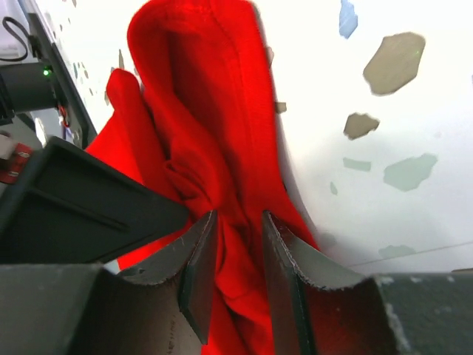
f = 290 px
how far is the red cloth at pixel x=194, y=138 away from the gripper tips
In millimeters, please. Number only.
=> 46
